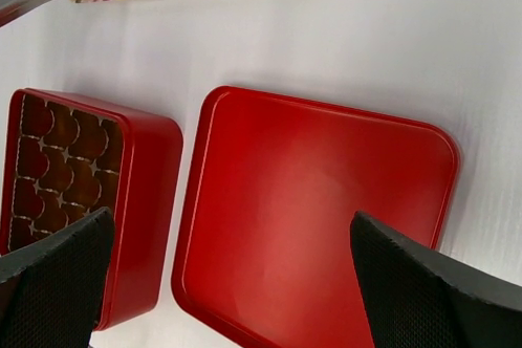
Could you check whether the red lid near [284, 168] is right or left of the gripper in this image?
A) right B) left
A
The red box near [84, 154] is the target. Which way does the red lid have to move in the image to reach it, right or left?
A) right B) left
B
